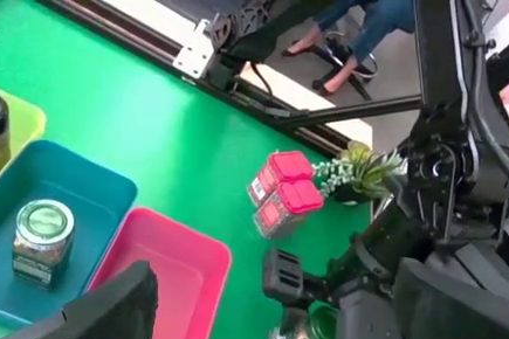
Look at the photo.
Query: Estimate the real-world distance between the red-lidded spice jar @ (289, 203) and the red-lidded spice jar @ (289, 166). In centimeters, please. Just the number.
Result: 6.7
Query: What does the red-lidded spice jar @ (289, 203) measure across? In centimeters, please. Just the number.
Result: 5.9
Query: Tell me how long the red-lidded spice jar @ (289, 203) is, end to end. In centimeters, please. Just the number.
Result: 10.3
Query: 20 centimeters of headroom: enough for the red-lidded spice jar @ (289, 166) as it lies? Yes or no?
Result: yes
